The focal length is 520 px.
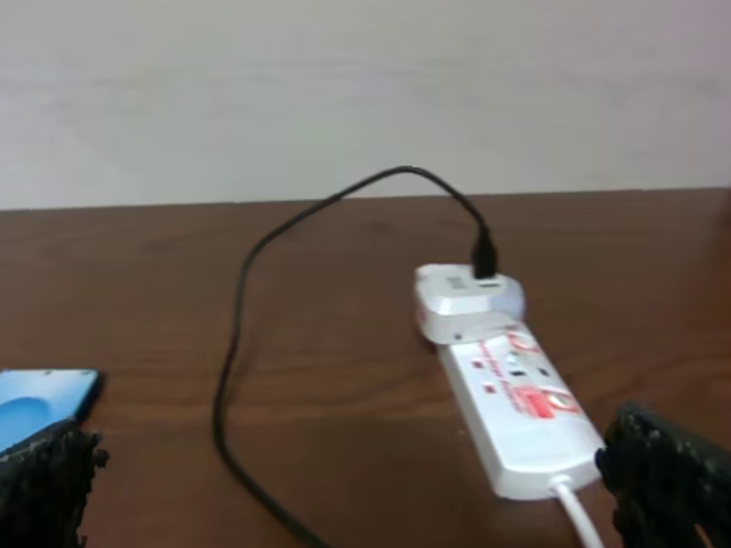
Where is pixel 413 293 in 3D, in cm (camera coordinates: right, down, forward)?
(4.0, 1.7, 44.6)

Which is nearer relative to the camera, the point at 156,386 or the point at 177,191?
the point at 156,386

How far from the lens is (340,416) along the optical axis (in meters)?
0.326

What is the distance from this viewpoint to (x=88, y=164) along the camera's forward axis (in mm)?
568

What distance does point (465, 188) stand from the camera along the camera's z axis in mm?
642

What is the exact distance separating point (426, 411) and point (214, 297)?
208mm

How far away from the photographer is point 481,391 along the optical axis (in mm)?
315

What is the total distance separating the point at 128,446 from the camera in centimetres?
29.8

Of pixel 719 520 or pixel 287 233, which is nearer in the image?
pixel 719 520

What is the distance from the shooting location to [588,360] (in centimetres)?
38.0

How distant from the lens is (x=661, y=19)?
569 mm

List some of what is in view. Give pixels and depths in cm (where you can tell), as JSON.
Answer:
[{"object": "socket", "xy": [519, 407], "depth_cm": 30.2}, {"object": "phone", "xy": [2, 419], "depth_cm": 30.4}, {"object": "cable", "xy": [231, 356]}]

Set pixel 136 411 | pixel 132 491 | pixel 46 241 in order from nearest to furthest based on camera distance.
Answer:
pixel 132 491, pixel 136 411, pixel 46 241

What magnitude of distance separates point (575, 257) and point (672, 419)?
0.207 meters

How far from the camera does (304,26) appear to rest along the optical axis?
526mm

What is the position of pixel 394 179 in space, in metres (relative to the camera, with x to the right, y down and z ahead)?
(0.033, -0.114, 0.624)

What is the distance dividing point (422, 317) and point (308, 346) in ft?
0.291

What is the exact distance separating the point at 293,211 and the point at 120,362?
28.0 cm
